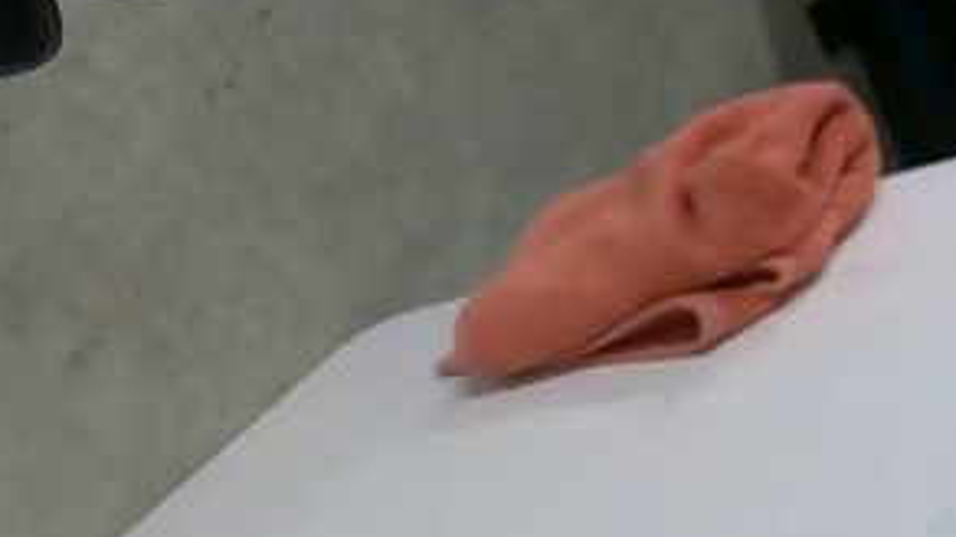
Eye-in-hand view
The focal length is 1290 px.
The orange cloth — depth?
[1] 0.63 meters
[2] 1.86 meters
[3] 1.08 meters
[4] 3.20 meters
1
longest dimension the orange cloth
[1] 0.13 meters
[2] 0.26 meters
2
